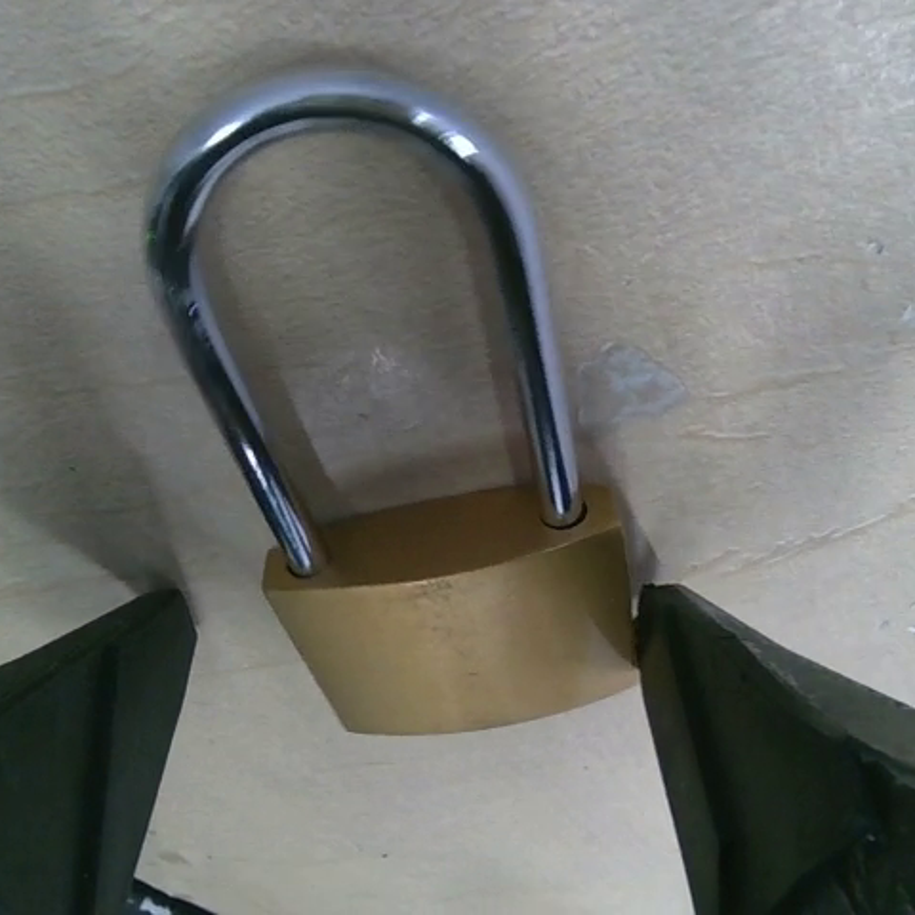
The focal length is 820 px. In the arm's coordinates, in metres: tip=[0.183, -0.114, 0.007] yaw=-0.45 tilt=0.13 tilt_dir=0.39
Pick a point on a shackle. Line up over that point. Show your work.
Shackle: pixel (313, 100)
Spot straight below the gripper: (415, 603)
Error right in the image ≈ -0.010 m
Error up in the image ≈ 0.089 m
Image right, in the arm's axes = (cos(yaw), sin(yaw)) = (cos(-0.45), sin(-0.45)) = (0.900, -0.435)
Image up, in the arm's axes = (-sin(yaw), cos(yaw)) = (0.435, 0.900)
Move = error right × image right + error up × image up = -0.010 × (0.900, -0.435) + 0.089 × (0.435, 0.900) = (0.030, 0.084) m
Goal = tip + move = (0.183, -0.114) + (0.030, 0.084) = (0.213, -0.030) m
Distance to move = √(0.030² + 0.084²) = 0.089 m
Lined up to begin with (within 0.02 m)? 0.089 ≥ 0.02, so no
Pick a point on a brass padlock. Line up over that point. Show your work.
Brass padlock: pixel (448, 601)
Spot straight below the gripper: (415, 603)
Error right in the image ≈ 0.004 m
Error up in the image ≈ 0.021 m
Image right, in the arm's axes = (cos(yaw), sin(yaw)) = (cos(-0.45), sin(-0.45)) = (0.900, -0.435)
Image up, in the arm's axes = (-sin(yaw), cos(yaw)) = (0.435, 0.900)
Move = error right × image right + error up × image up = 0.004 × (0.900, -0.435) + 0.021 × (0.435, 0.900) = (0.013, 0.017) m
Goal = tip + move = (0.183, -0.114) + (0.013, 0.017) = (0.196, -0.097) m
Distance to move = √(0.013² + 0.017²) = 0.021 m
Lined up to begin with (within 0.02 m)? 0.021 ≥ 0.02, so no
